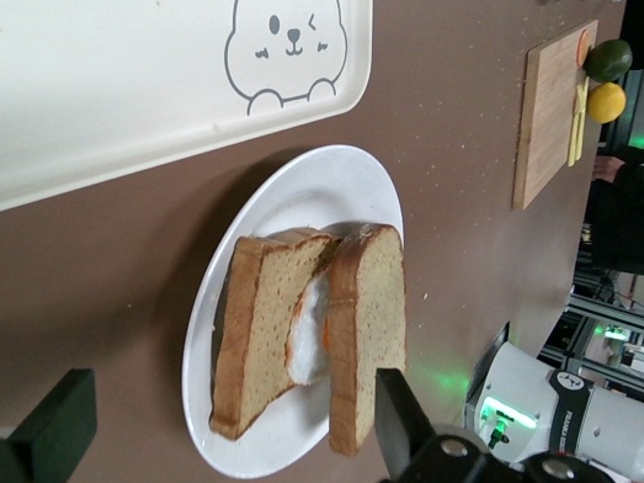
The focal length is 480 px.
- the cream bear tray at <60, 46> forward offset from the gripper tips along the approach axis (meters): 0.038
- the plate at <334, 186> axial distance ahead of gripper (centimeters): 16.3
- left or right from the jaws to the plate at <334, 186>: right
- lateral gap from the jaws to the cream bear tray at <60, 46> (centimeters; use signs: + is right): -7.3
